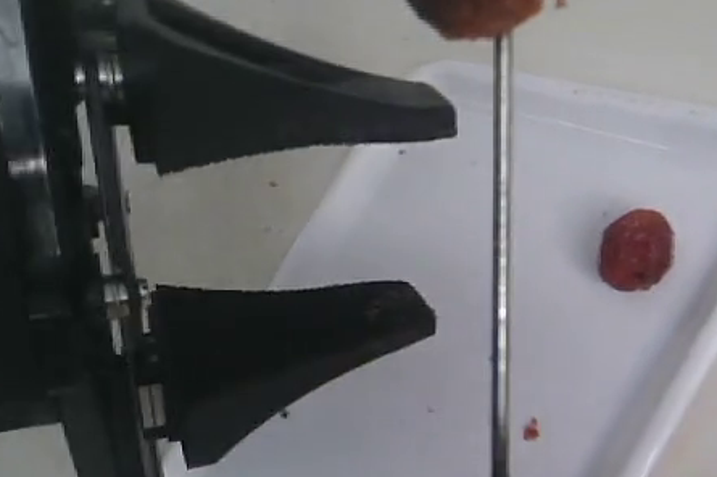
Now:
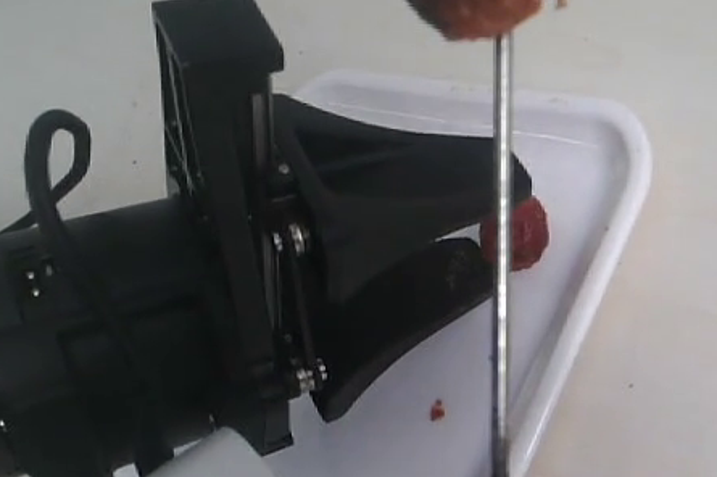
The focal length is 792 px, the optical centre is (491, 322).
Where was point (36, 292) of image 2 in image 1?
moved
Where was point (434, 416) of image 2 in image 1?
[528, 435]
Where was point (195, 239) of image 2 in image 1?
moved
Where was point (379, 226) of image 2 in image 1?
moved
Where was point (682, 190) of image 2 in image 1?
out of view
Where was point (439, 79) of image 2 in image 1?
[560, 79]
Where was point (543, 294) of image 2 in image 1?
[663, 318]
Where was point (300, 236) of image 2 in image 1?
moved
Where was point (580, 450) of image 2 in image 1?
out of view
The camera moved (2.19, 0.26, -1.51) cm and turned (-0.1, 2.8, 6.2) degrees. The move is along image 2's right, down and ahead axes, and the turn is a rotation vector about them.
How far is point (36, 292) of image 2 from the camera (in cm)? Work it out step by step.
Same point in image 1: it moved, so can't triangulate
Depth ≈ 16.4 cm
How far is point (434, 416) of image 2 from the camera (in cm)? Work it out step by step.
Same point in image 1: (528, 435)
Lens distortion: small
Without the rotation = (528, 435) rotated by (0.1, -2.8, -6.2) degrees = (501, 431)
Shift in x = 501 - 434 = 67 px
Pixels from centre = 501 - 491 = 10 px
Depth = (focal length * move right - pixels from centre * move ahead) / shift = (792 * 2.19 - 10 * (-1.51)) / 67 = (1734.48 - (-15.1)) / 67 = 1749.58 / 67 = 26.1 cm
